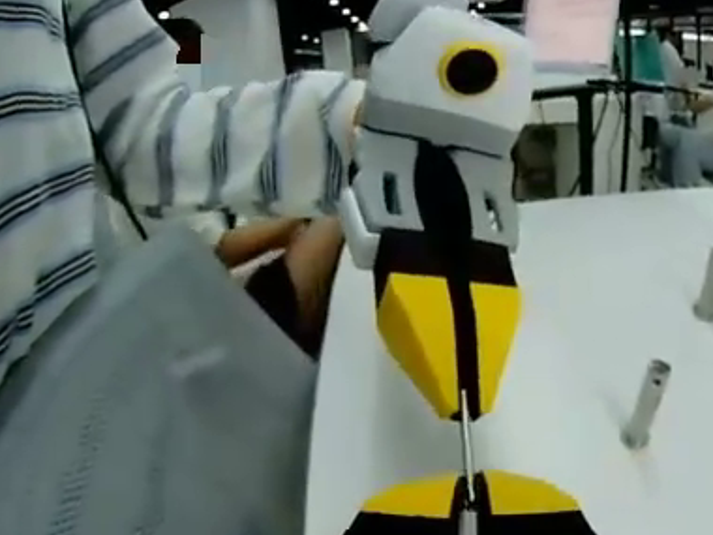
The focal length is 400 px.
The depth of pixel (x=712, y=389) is 181 millimeters.
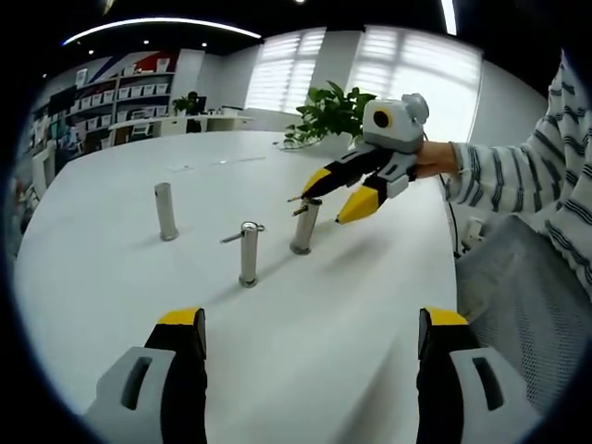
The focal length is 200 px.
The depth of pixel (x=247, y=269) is 162 millimeters.
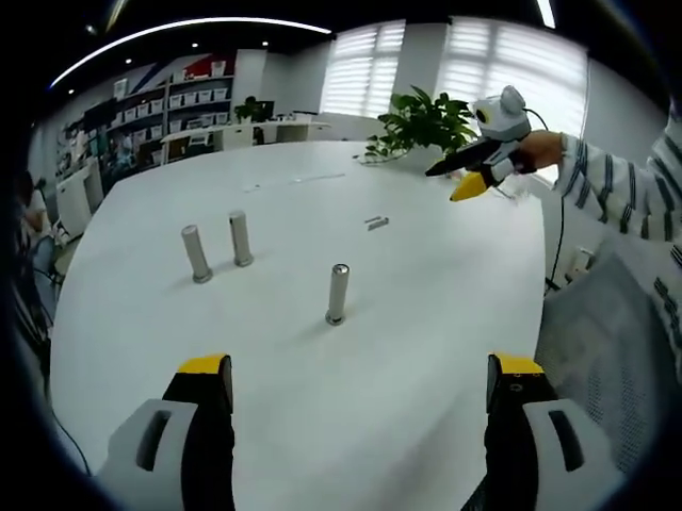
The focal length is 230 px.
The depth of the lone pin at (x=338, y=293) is 185 millimeters.
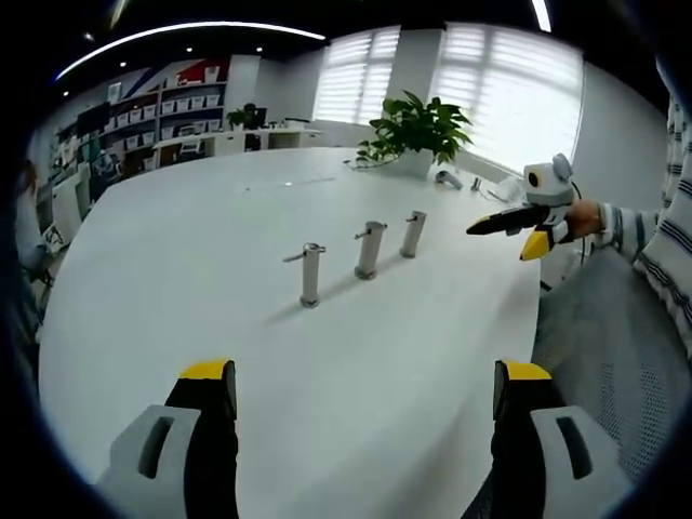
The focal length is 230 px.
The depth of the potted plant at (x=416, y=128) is 733 millimeters.
